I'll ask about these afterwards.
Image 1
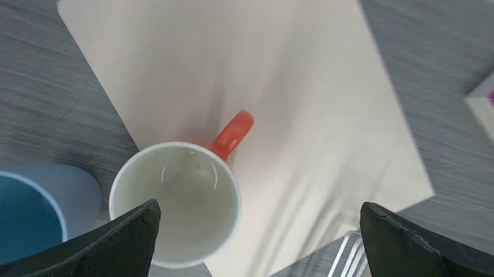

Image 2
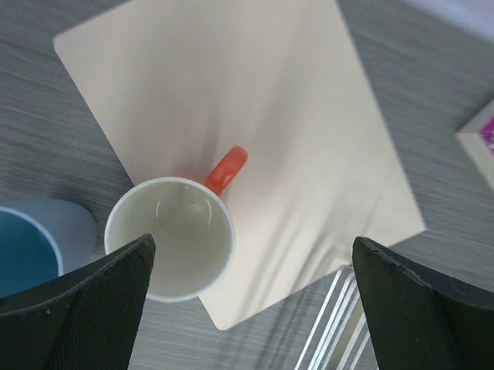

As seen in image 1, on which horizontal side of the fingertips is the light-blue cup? left
